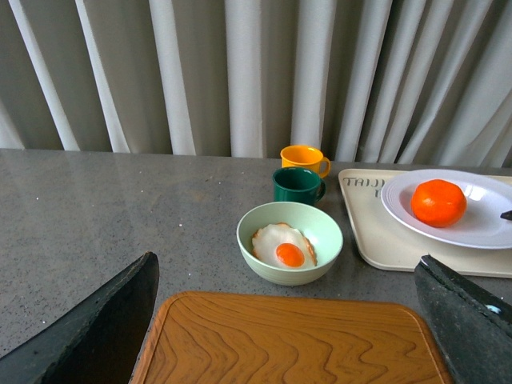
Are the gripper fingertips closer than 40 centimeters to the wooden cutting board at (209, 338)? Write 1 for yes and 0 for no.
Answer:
1
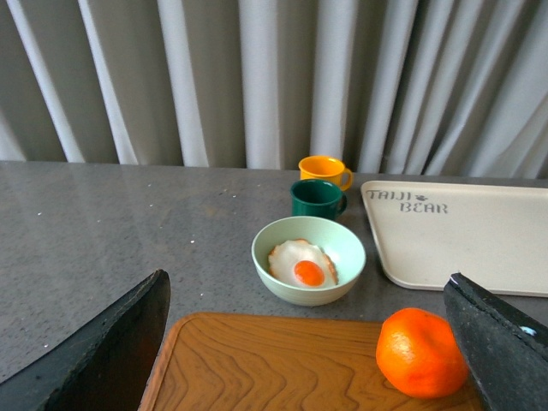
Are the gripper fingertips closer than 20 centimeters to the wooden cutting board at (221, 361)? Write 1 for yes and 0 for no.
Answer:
0
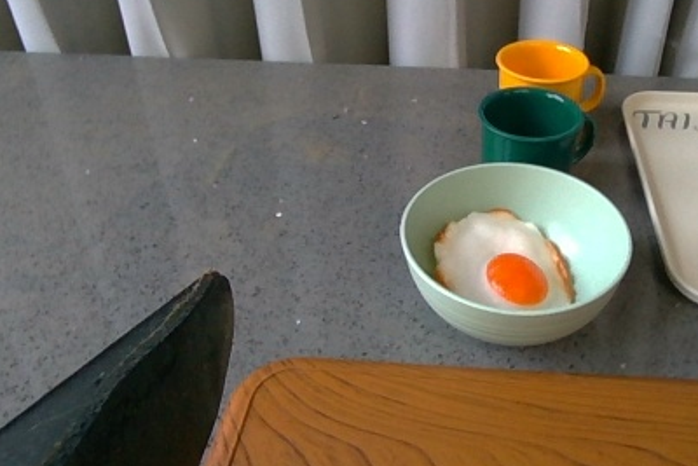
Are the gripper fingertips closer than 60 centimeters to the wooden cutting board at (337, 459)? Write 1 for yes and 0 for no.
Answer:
1
